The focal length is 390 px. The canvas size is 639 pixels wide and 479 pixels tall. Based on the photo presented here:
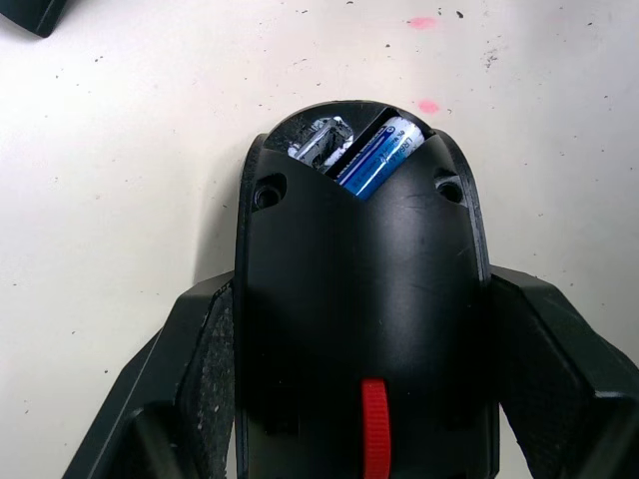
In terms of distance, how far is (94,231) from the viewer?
0.381 ft

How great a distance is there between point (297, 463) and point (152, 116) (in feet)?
0.366

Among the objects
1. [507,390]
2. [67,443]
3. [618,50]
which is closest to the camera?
[507,390]

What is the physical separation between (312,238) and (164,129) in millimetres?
73

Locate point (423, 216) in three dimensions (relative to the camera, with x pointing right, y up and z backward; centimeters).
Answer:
(2.3, 0.5, -8.7)

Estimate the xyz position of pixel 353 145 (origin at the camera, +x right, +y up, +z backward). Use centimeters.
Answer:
(0.9, 2.3, -9.6)

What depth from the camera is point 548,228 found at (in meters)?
0.111

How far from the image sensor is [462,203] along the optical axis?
9.0cm

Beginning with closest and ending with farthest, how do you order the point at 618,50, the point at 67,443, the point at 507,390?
1. the point at 507,390
2. the point at 67,443
3. the point at 618,50

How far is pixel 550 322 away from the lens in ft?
0.212

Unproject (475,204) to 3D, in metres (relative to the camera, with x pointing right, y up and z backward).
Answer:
(0.037, 0.008, -0.091)

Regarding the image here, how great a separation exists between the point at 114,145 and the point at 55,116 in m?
0.025

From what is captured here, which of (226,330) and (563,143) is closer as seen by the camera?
(226,330)

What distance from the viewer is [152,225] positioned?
0.116 metres

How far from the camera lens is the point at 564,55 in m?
0.129

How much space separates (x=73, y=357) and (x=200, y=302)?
0.059 m

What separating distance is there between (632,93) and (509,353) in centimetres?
10.4

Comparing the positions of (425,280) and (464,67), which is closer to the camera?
(425,280)

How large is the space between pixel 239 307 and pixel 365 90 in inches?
3.34

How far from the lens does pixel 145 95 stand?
0.430 feet

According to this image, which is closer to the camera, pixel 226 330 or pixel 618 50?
pixel 226 330

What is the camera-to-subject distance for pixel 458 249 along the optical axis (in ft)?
0.280

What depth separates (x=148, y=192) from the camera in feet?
0.393
